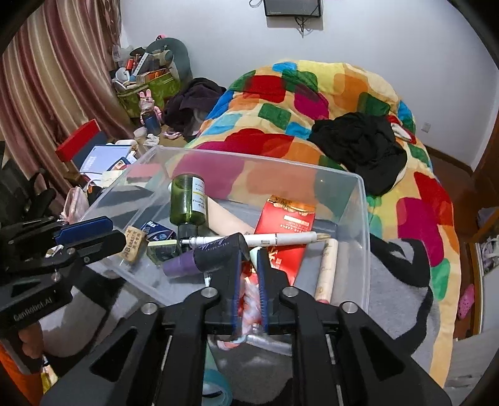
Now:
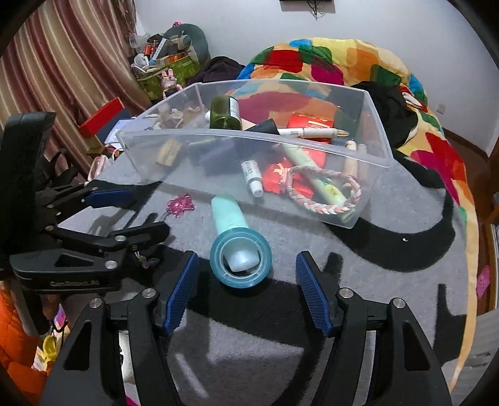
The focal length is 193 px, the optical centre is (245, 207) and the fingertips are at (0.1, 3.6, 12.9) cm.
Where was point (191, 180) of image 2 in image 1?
[154, 283]
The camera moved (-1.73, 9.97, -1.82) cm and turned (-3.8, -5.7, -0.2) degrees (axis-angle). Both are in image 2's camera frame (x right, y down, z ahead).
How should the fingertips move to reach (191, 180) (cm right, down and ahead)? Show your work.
Same point in image 1: (154, 283)
Lens distortion: too large to triangulate
Depth ~ 18.6 cm
Right of the camera = (x - centre x) * depth / focal length = (191 - 245) * 18.6 / 193 = -5.2 cm
Down from the camera = (y - centre y) * depth / focal length = (180 - 207) * 18.6 / 193 = -2.6 cm
Offset = (right, down, depth) - fingertips = (-5.2, -2.6, 18.6) - (0.1, 3.6, 12.9) = (-5.3, -6.2, 5.7) cm
Would the fingertips close on that exact spot? no
